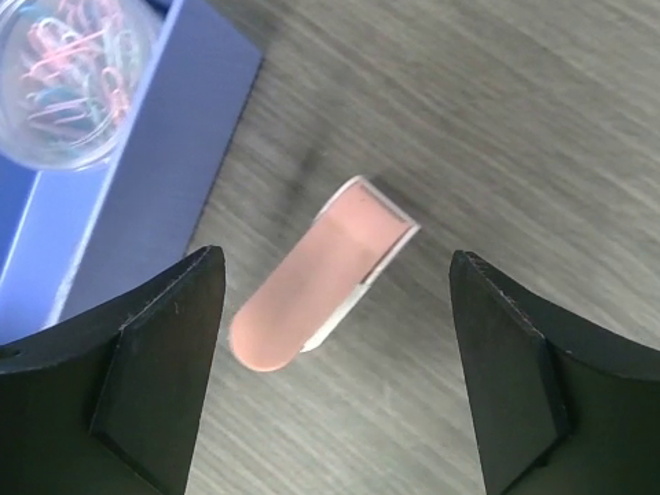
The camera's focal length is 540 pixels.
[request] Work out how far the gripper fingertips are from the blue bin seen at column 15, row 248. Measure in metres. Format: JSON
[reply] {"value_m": 0.153}
